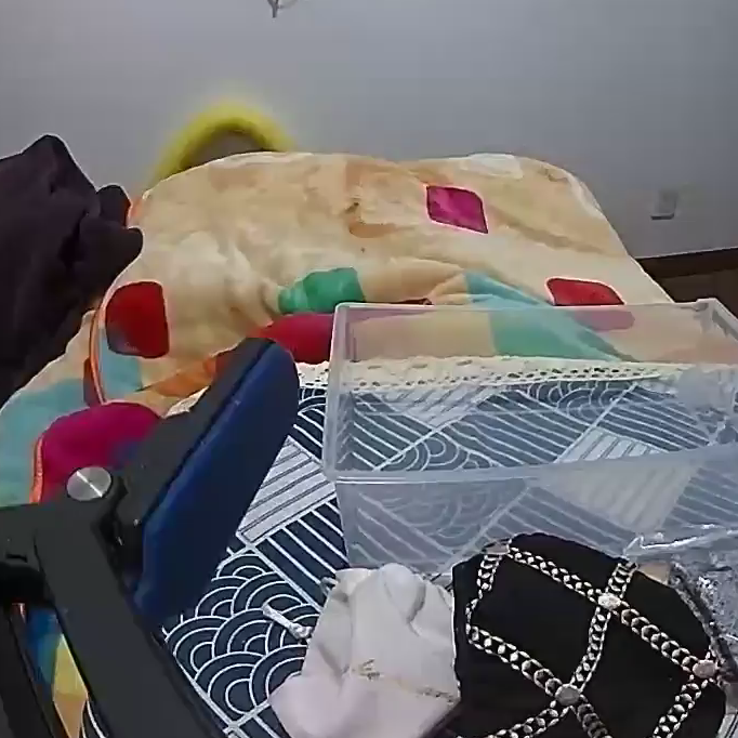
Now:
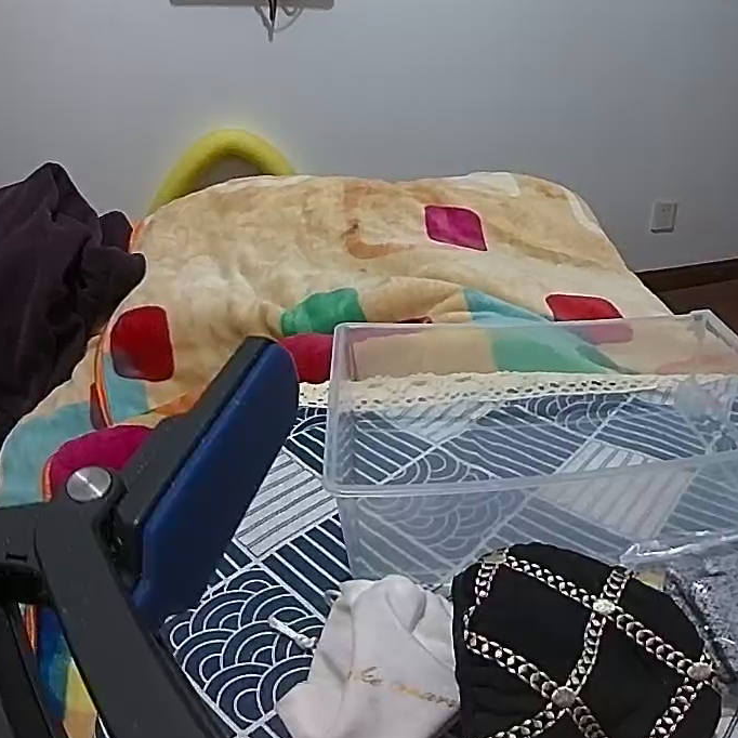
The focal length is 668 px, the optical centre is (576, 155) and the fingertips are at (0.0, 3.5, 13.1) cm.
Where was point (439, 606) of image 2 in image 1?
[438, 597]
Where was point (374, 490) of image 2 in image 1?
[373, 476]
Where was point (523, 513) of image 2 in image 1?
[524, 502]
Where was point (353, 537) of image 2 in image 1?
[351, 523]
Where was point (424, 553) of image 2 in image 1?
[423, 541]
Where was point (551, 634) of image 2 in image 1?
[556, 629]
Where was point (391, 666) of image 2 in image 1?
[389, 659]
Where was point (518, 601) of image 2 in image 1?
[522, 594]
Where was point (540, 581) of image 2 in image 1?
[544, 574]
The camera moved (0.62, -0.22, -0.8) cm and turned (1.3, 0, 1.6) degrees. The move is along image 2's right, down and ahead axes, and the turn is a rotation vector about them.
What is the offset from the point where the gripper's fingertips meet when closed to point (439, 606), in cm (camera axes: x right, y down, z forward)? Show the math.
Same point in image 1: (438, 597)
Lens distortion: too large to triangulate
Depth ≈ 22.8 cm
Right of the camera ≈ -5.7 cm
Down from the camera ≈ 18.9 cm
Offset = (right, down, depth) − fingertips = (-5.7, 18.9, 22.8) − (0.0, 3.5, 13.1) = (-5.7, 15.4, 9.7) cm
Between the fingers? no
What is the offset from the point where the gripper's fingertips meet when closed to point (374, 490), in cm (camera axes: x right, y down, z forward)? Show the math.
Same point in image 1: (373, 476)
Lens distortion: too large to triangulate
Depth ≈ 24.5 cm
Right of the camera ≈ -8.5 cm
Down from the camera ≈ 14.0 cm
Offset = (right, down, depth) − fingertips = (-8.5, 14.0, 24.5) − (0.0, 3.5, 13.1) = (-8.5, 10.5, 11.4) cm
Between the fingers? no
